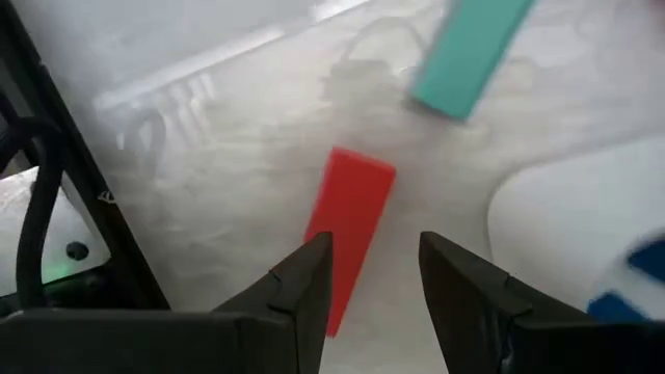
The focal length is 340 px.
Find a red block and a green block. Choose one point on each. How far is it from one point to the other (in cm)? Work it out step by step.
Red block: at (358, 177), depth ~ 14.5 cm
Green block: at (483, 21), depth ~ 12.5 cm
Difference across the image ~ 7.4 cm
Depth difference = 14.5 - 12.5 = 2.0 cm
Straight-line distance = sqrt(difference across the image**2 + depth difference**2) = sqrt(7.4**2 + 2.0**2) = 7.7 cm
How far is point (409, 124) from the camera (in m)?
0.152
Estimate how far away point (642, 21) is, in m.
0.136
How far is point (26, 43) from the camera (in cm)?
14.8
